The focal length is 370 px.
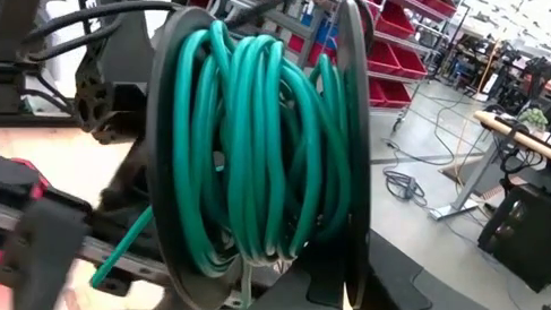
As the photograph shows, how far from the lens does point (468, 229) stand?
7.952 feet

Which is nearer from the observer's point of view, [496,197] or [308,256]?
[308,256]

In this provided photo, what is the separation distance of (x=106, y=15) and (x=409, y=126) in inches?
159.84

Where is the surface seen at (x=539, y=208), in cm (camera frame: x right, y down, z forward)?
(155.4, 31.5, 199.6)

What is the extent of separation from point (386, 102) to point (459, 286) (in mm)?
2003

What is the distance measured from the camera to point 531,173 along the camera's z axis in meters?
2.17

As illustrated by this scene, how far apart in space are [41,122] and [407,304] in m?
0.66

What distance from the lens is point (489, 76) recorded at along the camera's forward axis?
16.327 feet

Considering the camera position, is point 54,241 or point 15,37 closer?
point 54,241

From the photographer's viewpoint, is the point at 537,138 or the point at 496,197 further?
the point at 496,197

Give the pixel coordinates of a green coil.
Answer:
(265, 146)

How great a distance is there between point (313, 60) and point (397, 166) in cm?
128.5

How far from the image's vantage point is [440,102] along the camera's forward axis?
4977 mm

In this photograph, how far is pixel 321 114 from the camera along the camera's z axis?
0.09m

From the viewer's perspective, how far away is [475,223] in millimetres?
2541

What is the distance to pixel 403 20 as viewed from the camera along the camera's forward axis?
306.4 cm

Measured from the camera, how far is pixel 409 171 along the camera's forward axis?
3.03m

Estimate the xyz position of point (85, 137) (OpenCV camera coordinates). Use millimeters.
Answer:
(-300, -27, 615)
